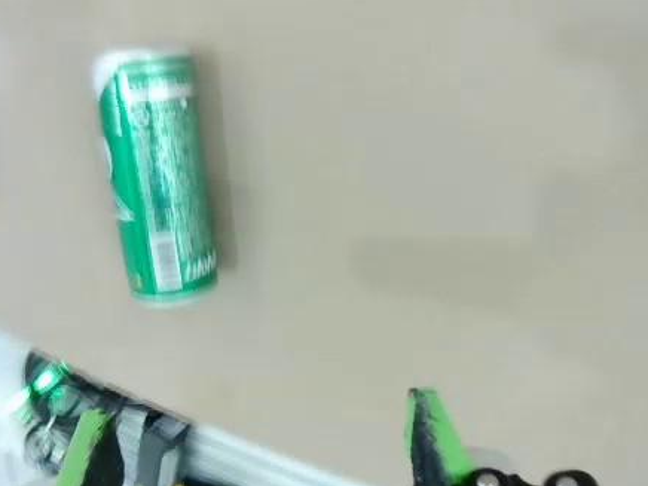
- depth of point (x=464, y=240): 257 mm
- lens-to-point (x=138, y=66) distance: 239 mm
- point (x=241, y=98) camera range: 276 mm
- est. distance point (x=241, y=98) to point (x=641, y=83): 199 mm
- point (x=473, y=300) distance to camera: 265 mm
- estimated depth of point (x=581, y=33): 206 mm
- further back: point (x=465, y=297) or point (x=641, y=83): Point (x=465, y=297)
